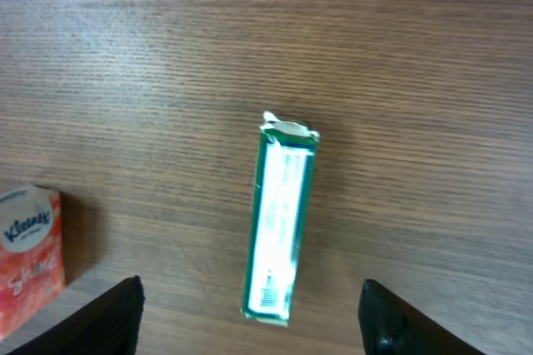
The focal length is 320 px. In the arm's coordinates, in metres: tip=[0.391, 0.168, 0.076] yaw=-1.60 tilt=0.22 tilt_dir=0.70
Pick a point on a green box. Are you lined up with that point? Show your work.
Green box: at (289, 141)
Spot straight below the gripper: (266, 229)
Gap right in the picture ≈ 0.009 m
Gap up in the picture ≈ 0.038 m
Picture right, in the arm's axes = (cos(yaw), sin(yaw)) = (cos(-1.60), sin(-1.60)) = (-0.029, -1.000)
Picture up, in the arm's axes = (-sin(yaw), cos(yaw)) = (1.000, -0.029)
Move = gap right × picture right + gap up × picture up = 0.009 × (-0.029, -1.000) + 0.038 × (1.000, -0.029) = (0.038, -0.010) m
Goal = tip + move = (0.391, 0.168) + (0.038, -0.010) = (0.429, 0.158) m
Length of the move = √(0.038² + (-0.010)²) = 0.039 m
Lined up (within 0.02 m)? 0.039 ≥ 0.02, so no
